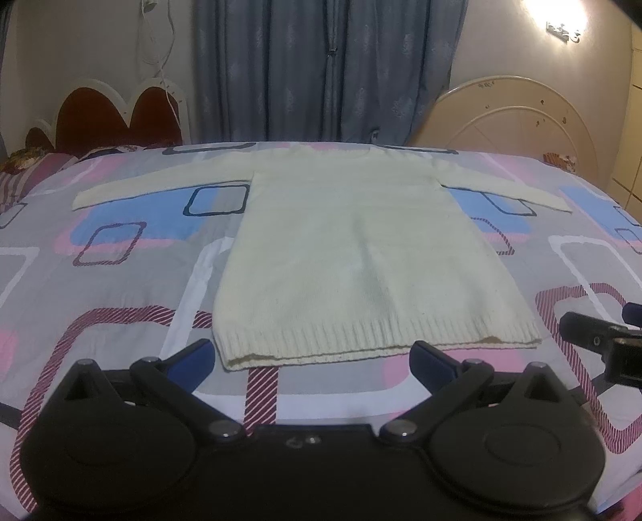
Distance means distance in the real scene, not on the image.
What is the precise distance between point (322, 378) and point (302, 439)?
181 millimetres

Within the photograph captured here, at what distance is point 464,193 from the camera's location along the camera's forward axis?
20.52 inches

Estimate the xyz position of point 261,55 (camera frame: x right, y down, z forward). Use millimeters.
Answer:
(-244, -1026, 1123)

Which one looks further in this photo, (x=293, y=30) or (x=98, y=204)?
(x=293, y=30)

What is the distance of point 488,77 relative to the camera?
1.228 meters

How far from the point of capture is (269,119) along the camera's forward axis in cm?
135.4

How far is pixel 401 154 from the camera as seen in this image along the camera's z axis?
65.6cm

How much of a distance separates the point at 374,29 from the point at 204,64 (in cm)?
83.8

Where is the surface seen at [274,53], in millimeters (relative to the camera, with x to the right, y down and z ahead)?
(-185, -1042, 1129)

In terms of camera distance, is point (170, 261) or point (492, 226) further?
point (492, 226)

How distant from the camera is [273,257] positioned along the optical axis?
351 millimetres

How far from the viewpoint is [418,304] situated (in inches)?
11.59

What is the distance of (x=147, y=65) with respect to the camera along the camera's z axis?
1.083 m

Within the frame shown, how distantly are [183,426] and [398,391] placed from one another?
0.202 meters

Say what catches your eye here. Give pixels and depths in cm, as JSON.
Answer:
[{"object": "patterned bedspread", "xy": [120, 289], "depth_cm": 29.8}, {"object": "cream knitted sweater", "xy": [353, 249], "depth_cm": 36.6}]

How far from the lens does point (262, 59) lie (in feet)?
3.736

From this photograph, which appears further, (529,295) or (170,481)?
(529,295)

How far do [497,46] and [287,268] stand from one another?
1861 mm
